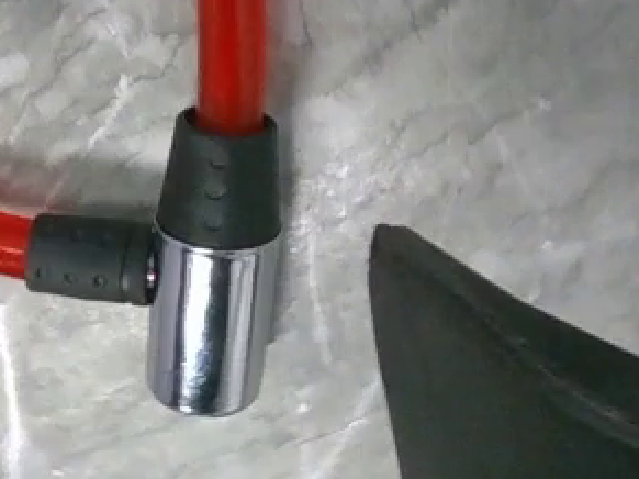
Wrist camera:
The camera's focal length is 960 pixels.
- pixel (321,205) range from camera: 199 mm.
- pixel (306,390) or pixel (174,82) farther away: Pixel (306,390).
- pixel (429,40) depth estimate: 181 mm.
- pixel (416,187) distance to camera: 195 mm.
- 3D dist pixel (486,56) to pixel (429,40): 11 mm.
- range to pixel (486,56): 181 mm.
- line length pixel (306,390) to pixel (174,82): 75 mm.
- Euclidean pixel (416,187)–pixel (429,165): 5 mm.
